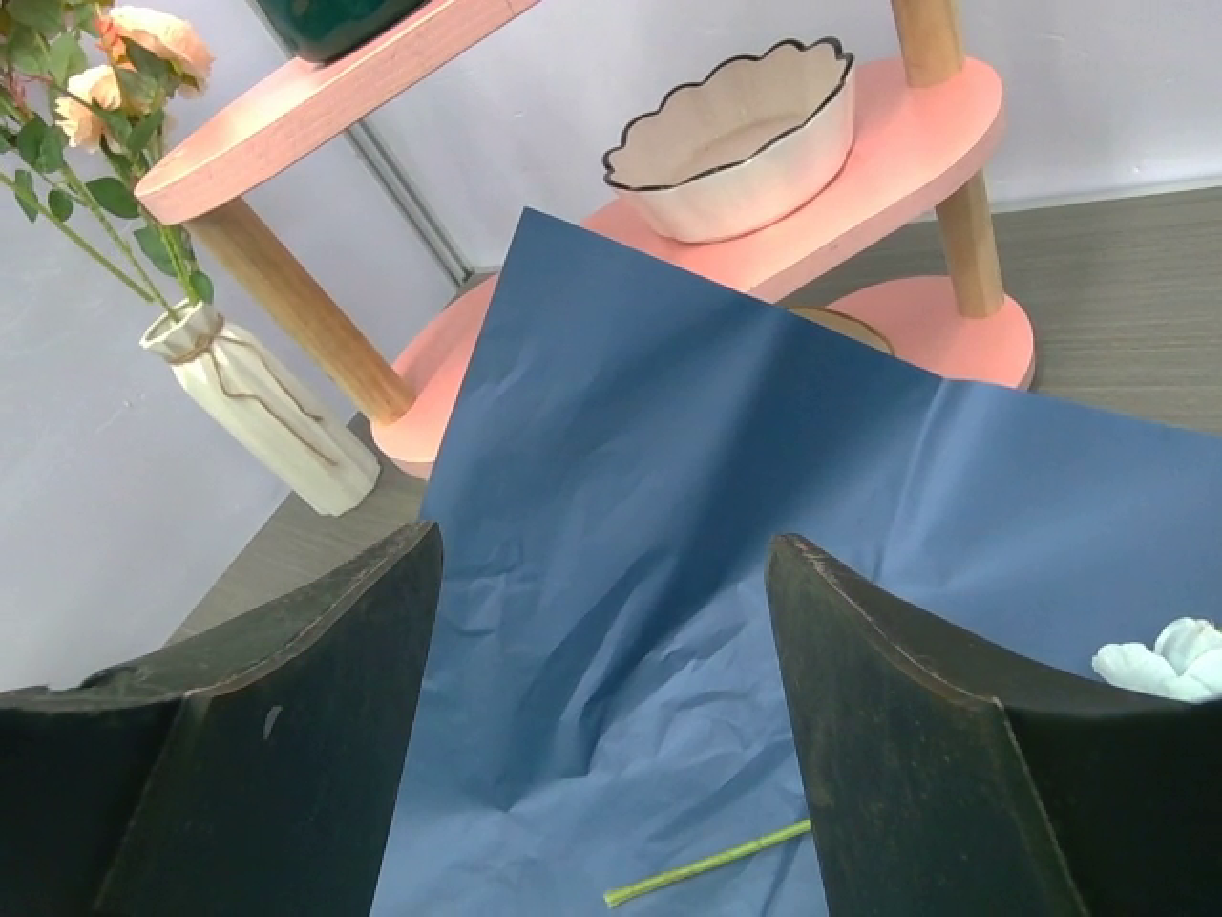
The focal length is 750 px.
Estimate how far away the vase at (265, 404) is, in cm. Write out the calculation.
Physical span ≈ 7.6 cm
Edges: (234, 436), (293, 376)
Apparent span = √((293 − 234)² + (436 − 376)²) = 84 px
Depth = focal length × physical span ÷ apparent span = 750 × 7.6 ÷ 84 = 67.9 cm
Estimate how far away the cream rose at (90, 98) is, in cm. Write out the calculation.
Physical span ≈ 6.1 cm
Edges: (69, 137), (108, 67)
Apparent span = √((108 − 69)² + (137 − 67)²) = 80 px
Depth = focal length × physical span ÷ apparent span = 750 × 6.1 ÷ 80 = 57.2 cm
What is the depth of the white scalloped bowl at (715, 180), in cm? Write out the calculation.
Physical span ≈ 11.7 cm
Edges: (633, 204), (851, 86)
Apparent span = √((851 − 633)² + (204 − 86)²) = 248 px
Depth = focal length × physical span ÷ apparent span = 750 × 11.7 ÷ 248 = 35.4 cm
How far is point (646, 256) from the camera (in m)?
0.340
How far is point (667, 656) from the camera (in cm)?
43.4
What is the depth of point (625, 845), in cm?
40.2
